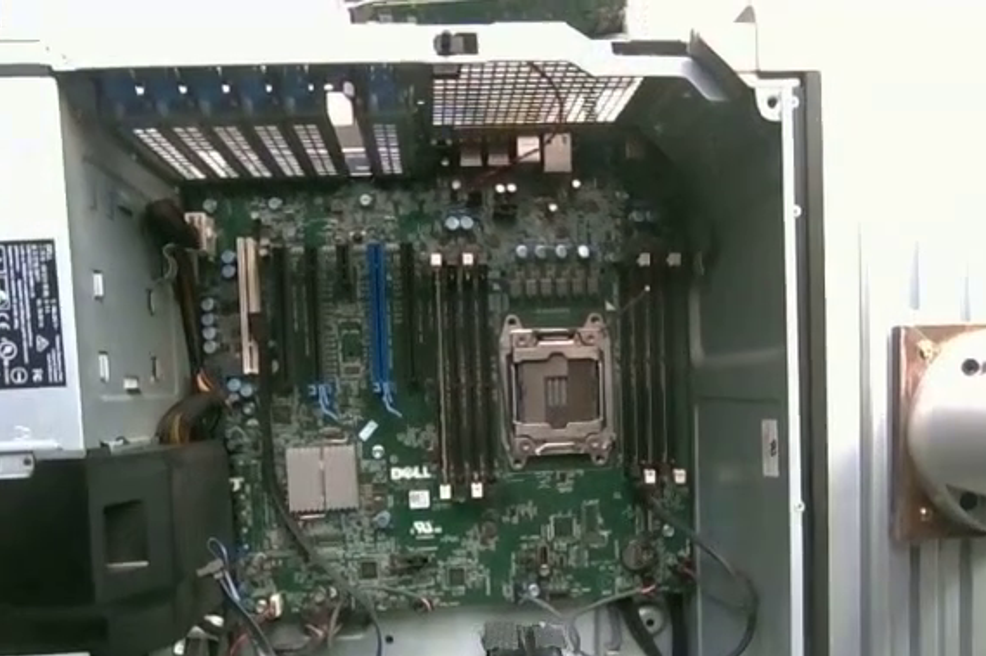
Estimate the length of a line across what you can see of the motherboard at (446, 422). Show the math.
Real size ≈ 28.0 cm
Opposite edges: (433, 180), (456, 604)
Size in pixels = sqrt((456 - 433)^2 + (604 - 180)^2) = 425 px
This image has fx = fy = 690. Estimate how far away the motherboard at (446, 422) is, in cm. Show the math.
Depth = focal length * real size / size in pixels = 690 * 28.0 / 425 = 45.5 cm
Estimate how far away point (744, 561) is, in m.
0.391
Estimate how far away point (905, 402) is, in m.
0.488
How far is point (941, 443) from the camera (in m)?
0.464
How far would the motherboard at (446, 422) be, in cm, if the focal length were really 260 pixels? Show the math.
Depth = focal length * real size / size in pixels = 260 * 28.0 / 425 = 17.1 cm
